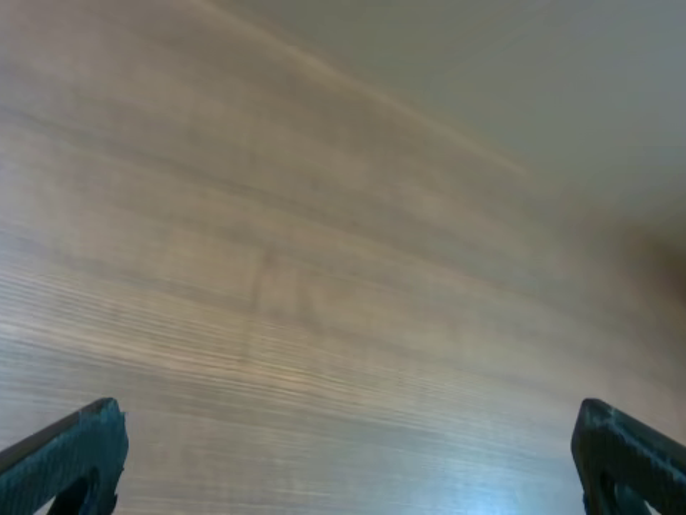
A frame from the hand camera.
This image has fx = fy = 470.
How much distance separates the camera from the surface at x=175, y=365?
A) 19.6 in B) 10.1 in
B
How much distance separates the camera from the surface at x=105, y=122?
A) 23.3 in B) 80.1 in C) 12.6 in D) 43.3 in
C
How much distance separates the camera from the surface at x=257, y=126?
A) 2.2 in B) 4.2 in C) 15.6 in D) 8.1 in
C
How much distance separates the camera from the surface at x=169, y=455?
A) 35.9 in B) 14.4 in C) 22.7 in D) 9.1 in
D
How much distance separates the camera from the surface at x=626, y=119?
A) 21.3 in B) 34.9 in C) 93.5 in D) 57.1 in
A
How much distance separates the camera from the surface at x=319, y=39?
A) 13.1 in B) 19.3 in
B
